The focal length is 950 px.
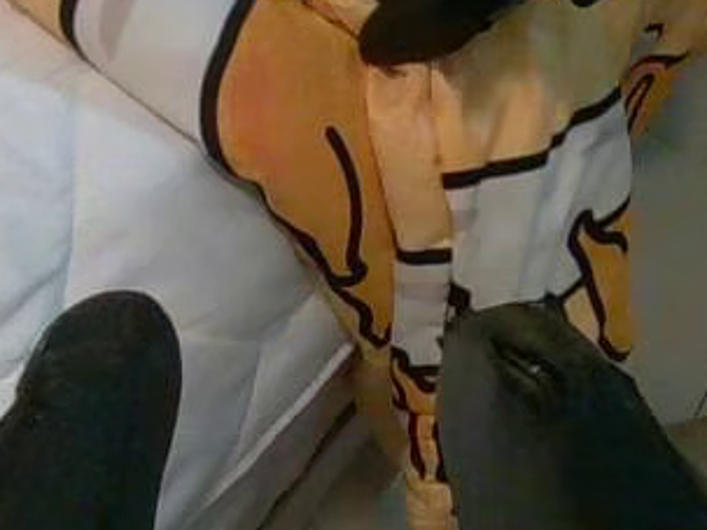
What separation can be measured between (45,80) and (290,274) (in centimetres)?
11.8

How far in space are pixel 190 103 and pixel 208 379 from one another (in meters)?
0.100

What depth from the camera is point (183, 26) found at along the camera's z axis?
315mm

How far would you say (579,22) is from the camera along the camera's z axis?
0.394 metres

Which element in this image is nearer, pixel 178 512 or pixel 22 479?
pixel 22 479

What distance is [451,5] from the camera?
314 millimetres

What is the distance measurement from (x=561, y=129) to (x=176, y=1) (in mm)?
163

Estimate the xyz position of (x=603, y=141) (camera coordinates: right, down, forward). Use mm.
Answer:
(104, -52, 420)

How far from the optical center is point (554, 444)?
0.249ft

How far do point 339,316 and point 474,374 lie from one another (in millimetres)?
306

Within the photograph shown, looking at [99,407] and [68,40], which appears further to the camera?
[68,40]

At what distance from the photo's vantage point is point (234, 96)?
0.321 m

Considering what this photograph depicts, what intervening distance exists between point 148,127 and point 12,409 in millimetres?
264

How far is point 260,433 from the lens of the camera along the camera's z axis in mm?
388

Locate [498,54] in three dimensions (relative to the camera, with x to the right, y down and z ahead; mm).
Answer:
(53, -78, 364)

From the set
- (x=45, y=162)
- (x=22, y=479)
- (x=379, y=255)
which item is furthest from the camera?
(x=379, y=255)

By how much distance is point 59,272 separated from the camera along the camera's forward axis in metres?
0.307

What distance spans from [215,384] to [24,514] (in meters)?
0.291

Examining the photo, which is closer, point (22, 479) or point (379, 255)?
point (22, 479)

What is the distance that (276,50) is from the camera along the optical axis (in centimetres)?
32.5

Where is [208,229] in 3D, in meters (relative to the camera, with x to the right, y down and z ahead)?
(-0.052, -0.012, 0.338)

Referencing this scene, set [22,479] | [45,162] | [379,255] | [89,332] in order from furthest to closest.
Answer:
[379,255] > [45,162] > [89,332] > [22,479]

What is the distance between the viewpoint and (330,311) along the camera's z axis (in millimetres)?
402
